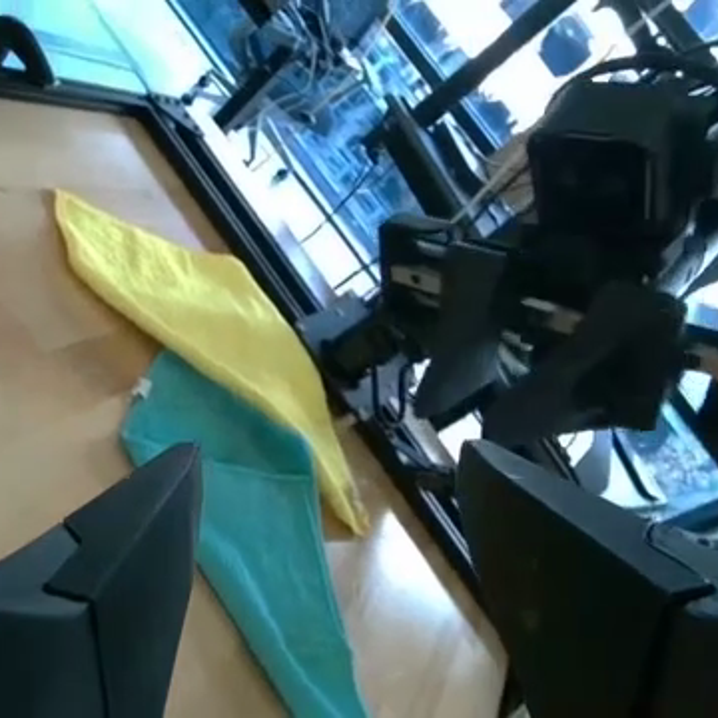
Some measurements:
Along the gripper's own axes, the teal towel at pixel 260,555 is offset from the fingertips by 1 centimeter left, 24 centimeters down and 30 centimeters forward.
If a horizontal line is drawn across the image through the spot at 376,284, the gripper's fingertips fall below it.
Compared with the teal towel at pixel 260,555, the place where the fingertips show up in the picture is higher.
